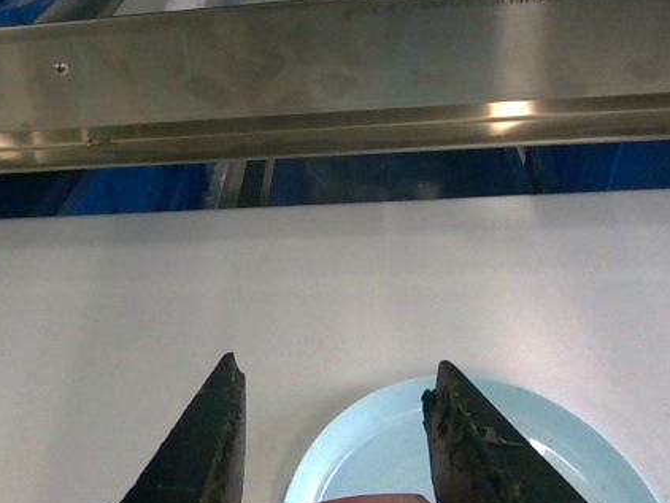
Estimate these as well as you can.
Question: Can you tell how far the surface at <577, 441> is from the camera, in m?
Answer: ~0.346m.

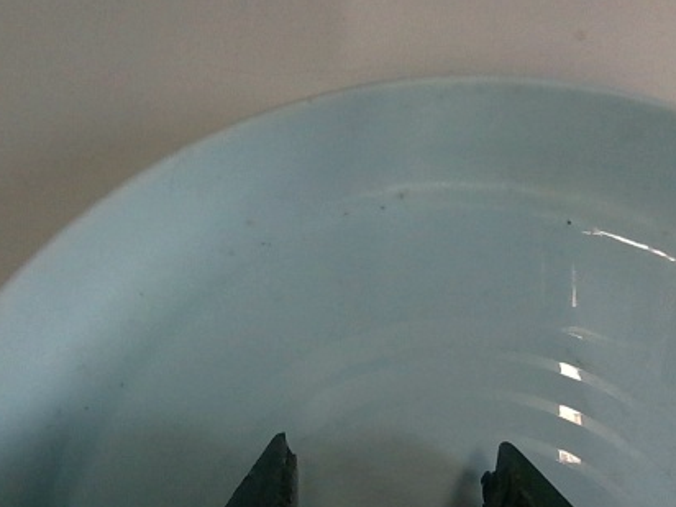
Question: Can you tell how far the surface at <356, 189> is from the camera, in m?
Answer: ~0.115m.

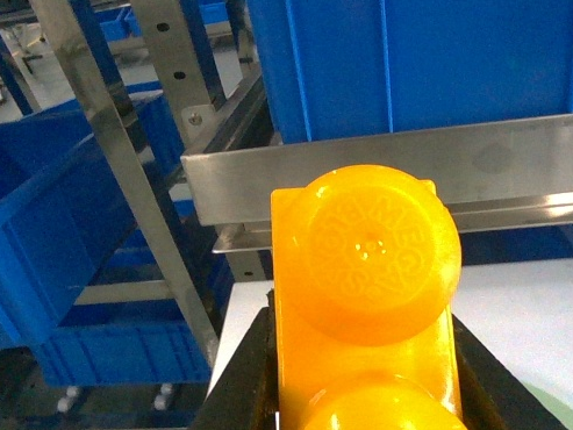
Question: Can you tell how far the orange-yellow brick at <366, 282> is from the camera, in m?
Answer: ~0.068m.

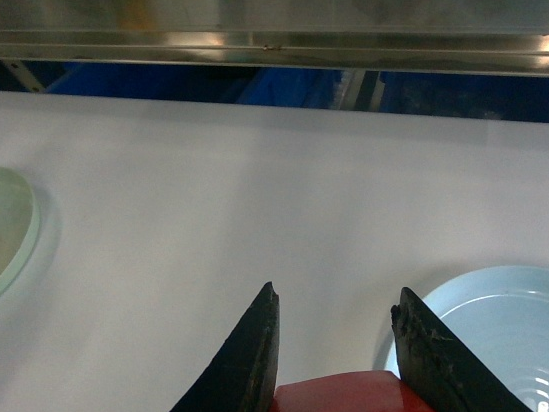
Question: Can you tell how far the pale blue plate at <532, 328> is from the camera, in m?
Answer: ~0.254m.

